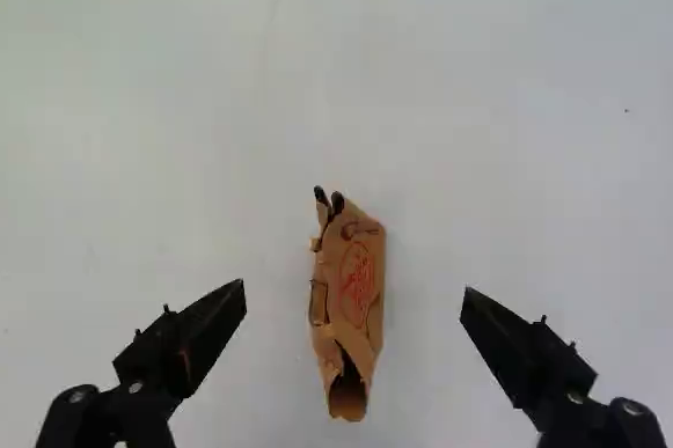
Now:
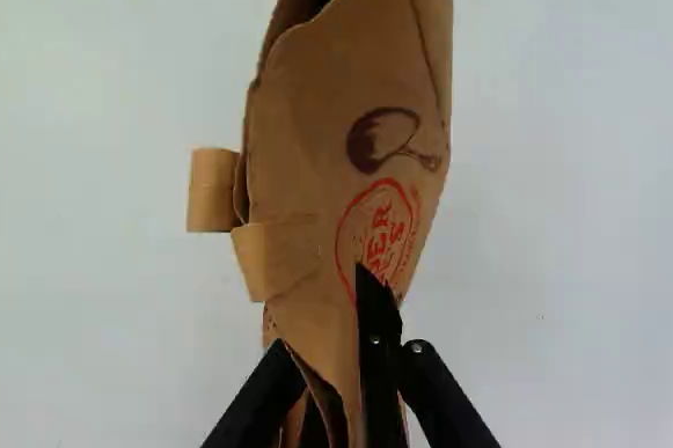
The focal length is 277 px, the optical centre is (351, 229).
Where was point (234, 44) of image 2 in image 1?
[246, 112]
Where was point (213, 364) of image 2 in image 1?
[224, 378]
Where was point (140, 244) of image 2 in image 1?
[164, 274]
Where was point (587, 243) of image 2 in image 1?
[540, 262]
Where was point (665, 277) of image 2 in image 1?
[612, 289]
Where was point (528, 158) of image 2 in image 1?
[485, 194]
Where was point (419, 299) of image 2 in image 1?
[402, 314]
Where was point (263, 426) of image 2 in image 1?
on the gripper
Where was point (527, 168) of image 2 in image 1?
[485, 202]
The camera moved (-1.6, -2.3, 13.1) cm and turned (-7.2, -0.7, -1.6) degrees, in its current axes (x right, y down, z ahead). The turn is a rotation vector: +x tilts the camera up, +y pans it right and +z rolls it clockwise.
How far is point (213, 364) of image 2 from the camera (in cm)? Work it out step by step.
Match in image 1: (224, 378)
Lens distortion: small
Corrected for the turn = (224, 378) rotated by (7.2, 0.7, 1.6) degrees = (232, 332)
Parallax in y = 332 - 364 = -32 px
Pixels from centre = 332 - 229 = 103 px
Depth = (focal length · move down - pixels from centre · move ahead) / parallax = (277 · (-2.3) - 103 · 13.1) / (-32) = (-637.1 - 1349.3) / (-32) = -1986.4 / (-32) = 62.1 cm
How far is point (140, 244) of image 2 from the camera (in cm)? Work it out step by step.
Match in image 1: (164, 274)
Lens distortion: small
Corrected for the turn = (164, 274) rotated by (7.2, 0.7, 1.6) degrees = (170, 234)
Parallax in x = 170 - 140 = 30 px
Pixels from centre = 170 - 351 = -181 px
Depth = (focal length · move right - pixels from centre · move ahead) / parallax = (277 · (-1.6) - (-181) · 13.1) / 30 = (-443.2 - (-2371.1)) / 30 = 1927.9 / 30 = 64.3 cm
